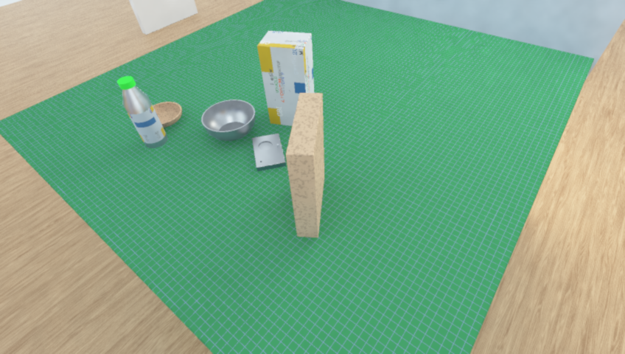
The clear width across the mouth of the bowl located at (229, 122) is 117 mm.
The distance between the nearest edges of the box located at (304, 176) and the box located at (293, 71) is 158 mm.
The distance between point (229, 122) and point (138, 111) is 202 mm.
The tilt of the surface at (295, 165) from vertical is 0°.
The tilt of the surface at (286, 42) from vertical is 90°.
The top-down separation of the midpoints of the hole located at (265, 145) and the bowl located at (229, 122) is 110 mm.
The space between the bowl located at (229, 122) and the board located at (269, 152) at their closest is 15 mm.
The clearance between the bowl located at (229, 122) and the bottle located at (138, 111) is 94 mm.
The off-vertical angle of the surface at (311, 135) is 90°.
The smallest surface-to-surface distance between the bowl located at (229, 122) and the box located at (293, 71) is 31 mm.
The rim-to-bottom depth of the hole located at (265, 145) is 4 mm.
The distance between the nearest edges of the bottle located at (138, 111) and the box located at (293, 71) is 246 mm.
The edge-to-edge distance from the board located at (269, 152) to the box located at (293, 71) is 46 mm.
